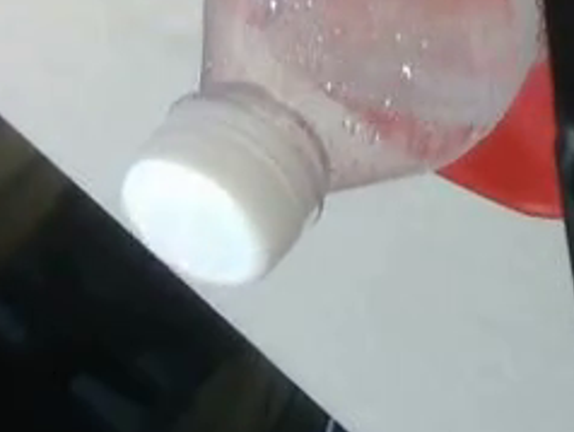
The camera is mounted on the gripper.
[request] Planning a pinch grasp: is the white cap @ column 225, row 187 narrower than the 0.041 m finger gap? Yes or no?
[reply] yes
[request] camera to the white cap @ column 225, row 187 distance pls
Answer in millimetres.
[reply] around 255 mm
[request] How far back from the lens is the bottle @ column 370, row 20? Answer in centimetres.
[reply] around 27.3 cm
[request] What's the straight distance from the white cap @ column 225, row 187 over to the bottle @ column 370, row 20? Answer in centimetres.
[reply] around 4.4 cm
